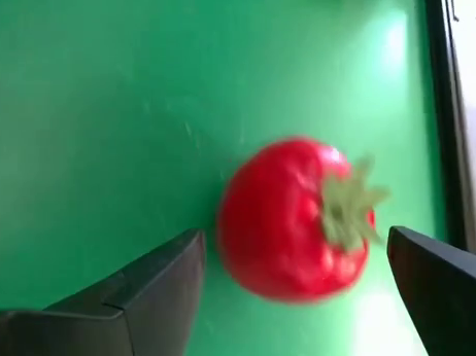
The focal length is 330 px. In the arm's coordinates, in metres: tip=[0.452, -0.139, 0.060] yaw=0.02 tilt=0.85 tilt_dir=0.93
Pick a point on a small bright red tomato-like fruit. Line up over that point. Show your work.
Small bright red tomato-like fruit: pixel (291, 218)
Where the gripper would land: (285, 241)
Gap right in the picture ≈ 0.001 m
Gap up in the picture ≈ 0.008 m
Picture right, in the arm's axes = (cos(yaw), sin(yaw)) = (cos(0.02), sin(0.02)) = (1.000, 0.020)
Picture up, in the arm's axes = (-sin(yaw), cos(yaw)) = (-0.020, 1.000)
Move = gap right · picture right + gap up · picture up = 0.001 · (1.000, 0.020) + 0.008 · (-0.020, 1.000) = (0.001, 0.008) m
Goal = tip + move = (0.452, -0.139) + (0.001, 0.008) = (0.453, -0.131) m
Length of the move = √(0.001² + 0.008²) = 0.008 m
Lined up to begin with (within 0.02 m)? 0.008 < 0.02, so yes
